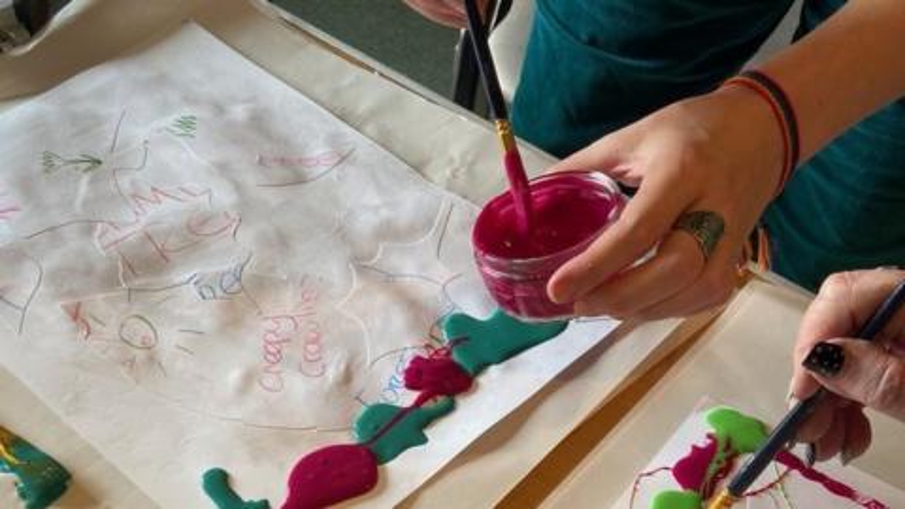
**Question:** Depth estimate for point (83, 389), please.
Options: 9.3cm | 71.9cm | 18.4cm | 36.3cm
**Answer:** 71.9cm

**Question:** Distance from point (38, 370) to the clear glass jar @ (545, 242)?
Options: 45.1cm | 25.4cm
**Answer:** 25.4cm

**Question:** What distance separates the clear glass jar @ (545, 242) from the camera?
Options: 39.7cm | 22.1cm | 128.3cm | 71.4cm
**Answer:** 71.4cm

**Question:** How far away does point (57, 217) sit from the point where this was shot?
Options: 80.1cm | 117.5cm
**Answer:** 80.1cm

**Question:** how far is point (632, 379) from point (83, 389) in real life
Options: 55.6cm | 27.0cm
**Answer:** 27.0cm

